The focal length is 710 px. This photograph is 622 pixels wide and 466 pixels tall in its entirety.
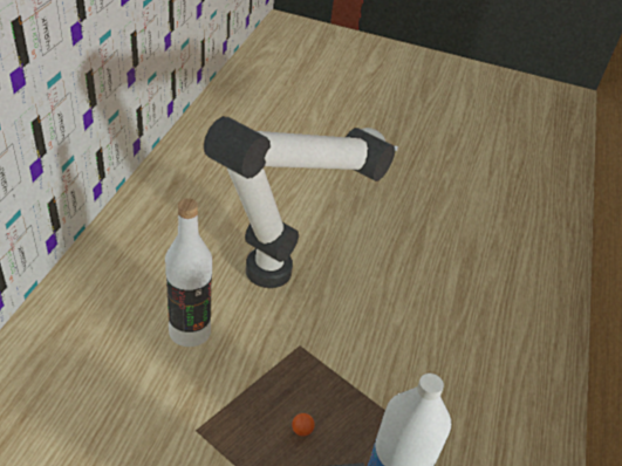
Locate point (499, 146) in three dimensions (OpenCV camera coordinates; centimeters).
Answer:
(49.4, -22.5, 186.8)

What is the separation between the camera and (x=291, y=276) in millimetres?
1421

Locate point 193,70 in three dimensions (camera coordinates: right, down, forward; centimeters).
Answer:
(-29.4, -40.6, 181.2)

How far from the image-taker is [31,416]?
1130 mm

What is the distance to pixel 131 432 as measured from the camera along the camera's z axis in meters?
1.13

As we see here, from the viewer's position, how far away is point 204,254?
3.785ft

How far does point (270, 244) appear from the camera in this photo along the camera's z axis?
132.6 cm

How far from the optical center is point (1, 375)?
46.53 inches

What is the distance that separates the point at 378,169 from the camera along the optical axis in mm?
1266

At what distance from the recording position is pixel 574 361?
1.34 m

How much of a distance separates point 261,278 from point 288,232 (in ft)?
0.38

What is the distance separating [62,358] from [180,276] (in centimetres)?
27.2

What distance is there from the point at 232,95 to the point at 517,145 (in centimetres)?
76.4

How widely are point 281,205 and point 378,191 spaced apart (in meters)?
0.24

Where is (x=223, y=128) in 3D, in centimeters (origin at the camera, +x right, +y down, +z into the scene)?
(-13.3, -15.9, 109.0)

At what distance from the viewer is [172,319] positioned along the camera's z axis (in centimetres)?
123.3
